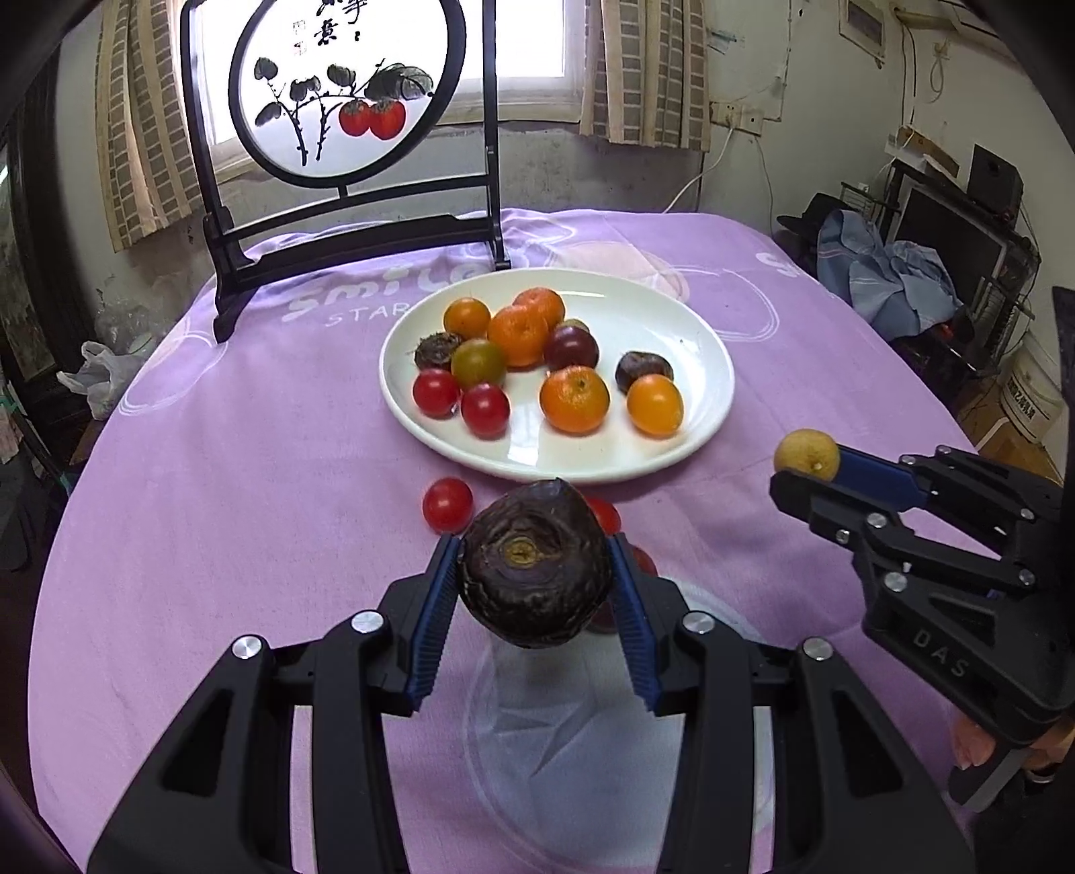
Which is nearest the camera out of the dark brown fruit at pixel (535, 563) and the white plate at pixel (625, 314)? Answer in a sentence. Between the white plate at pixel (625, 314) and the dark brown fruit at pixel (535, 563), the nearer to the camera turns out to be the dark brown fruit.
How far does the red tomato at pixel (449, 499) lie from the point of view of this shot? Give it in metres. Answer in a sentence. Along the camera's viewing axis, the red tomato at pixel (449, 499) is 0.210 metres out.
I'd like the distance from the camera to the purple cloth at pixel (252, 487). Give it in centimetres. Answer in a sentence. The estimated depth of the purple cloth at pixel (252, 487) from the camera is 23.5 centimetres.
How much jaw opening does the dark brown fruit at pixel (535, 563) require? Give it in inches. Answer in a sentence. From the image, the width of the dark brown fruit at pixel (535, 563) is estimated at 1.6 inches.
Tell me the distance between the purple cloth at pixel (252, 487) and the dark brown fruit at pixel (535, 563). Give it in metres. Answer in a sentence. Measured point to point, the purple cloth at pixel (252, 487) and the dark brown fruit at pixel (535, 563) are 0.232 metres apart.
